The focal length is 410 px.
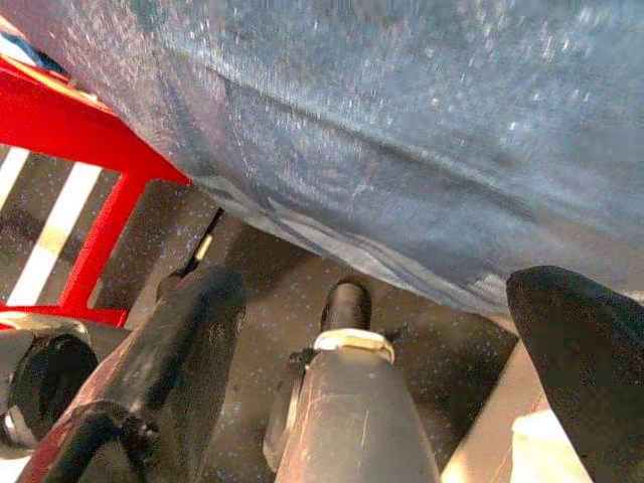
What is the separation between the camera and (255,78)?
13.2 centimetres

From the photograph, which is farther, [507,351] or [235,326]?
[507,351]

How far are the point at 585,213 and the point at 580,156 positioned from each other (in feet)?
0.080

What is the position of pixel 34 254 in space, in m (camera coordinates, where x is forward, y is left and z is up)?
(0.704, 0.497, -0.029)

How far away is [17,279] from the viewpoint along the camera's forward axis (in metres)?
0.712

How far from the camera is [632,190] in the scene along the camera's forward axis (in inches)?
4.11

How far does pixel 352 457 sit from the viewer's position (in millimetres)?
155

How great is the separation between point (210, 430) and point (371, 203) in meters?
0.125

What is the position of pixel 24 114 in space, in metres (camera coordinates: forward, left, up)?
(0.388, 0.283, 0.117)

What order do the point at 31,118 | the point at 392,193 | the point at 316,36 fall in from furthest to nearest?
the point at 31,118
the point at 392,193
the point at 316,36

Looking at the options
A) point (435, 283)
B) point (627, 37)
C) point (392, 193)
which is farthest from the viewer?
point (435, 283)

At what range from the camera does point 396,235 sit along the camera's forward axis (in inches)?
8.06

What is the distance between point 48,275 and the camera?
0.702 metres

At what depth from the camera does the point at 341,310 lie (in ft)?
1.876

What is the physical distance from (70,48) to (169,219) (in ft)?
1.485

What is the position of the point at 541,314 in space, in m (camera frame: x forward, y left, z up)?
(0.089, -0.049, -0.017)

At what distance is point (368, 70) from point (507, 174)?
0.050 metres

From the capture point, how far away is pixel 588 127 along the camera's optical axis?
0.095 metres

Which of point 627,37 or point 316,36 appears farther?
point 316,36

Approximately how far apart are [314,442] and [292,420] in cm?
8.9

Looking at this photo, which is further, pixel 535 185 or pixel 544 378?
pixel 535 185

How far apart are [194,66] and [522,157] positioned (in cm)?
11.6

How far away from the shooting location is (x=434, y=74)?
0.326 feet
